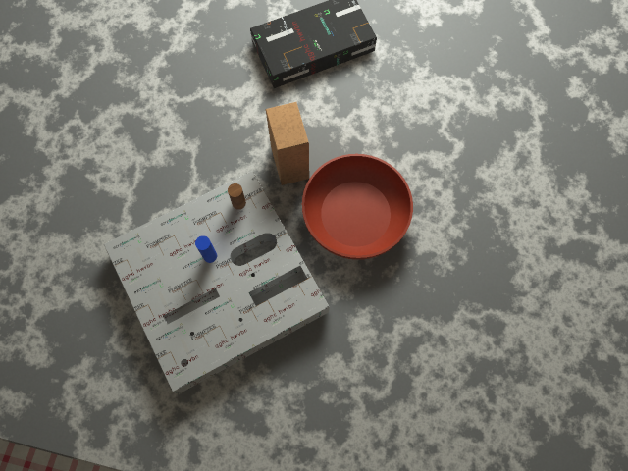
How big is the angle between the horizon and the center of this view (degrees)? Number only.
72
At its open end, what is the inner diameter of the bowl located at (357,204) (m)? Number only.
0.130
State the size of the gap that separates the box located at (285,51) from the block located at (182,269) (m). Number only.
0.138
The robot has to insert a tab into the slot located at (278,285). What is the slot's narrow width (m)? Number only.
0.019
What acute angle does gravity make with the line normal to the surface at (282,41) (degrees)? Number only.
0
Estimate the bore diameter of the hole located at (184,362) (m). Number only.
0.009
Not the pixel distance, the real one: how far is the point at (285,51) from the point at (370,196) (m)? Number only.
0.229
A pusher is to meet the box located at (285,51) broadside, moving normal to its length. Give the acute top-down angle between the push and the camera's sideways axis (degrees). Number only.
67
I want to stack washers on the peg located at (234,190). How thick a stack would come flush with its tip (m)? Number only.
0.042
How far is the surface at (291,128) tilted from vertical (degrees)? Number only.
90
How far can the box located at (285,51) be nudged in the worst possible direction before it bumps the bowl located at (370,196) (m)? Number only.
0.143
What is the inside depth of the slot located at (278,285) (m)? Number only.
0.026
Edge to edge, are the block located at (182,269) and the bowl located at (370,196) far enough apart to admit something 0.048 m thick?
no
